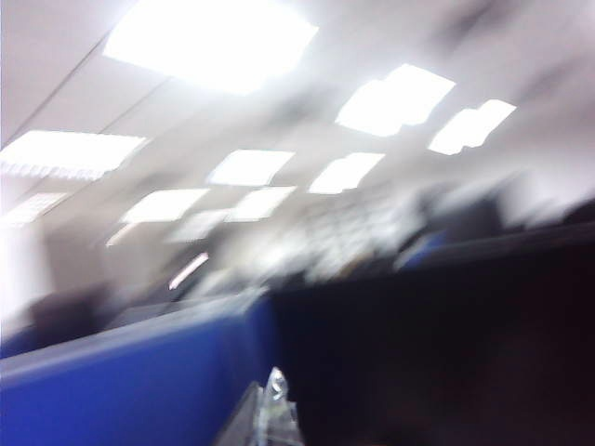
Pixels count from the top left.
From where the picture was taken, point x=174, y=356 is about thirty inches away.
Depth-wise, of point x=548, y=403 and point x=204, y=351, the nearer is point x=548, y=403.
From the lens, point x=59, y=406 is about twenty-four inches away.
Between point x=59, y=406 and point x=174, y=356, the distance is seven inches.
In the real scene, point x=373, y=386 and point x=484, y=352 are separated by seven inches, point to point.
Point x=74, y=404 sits twenty-five inches from the camera.
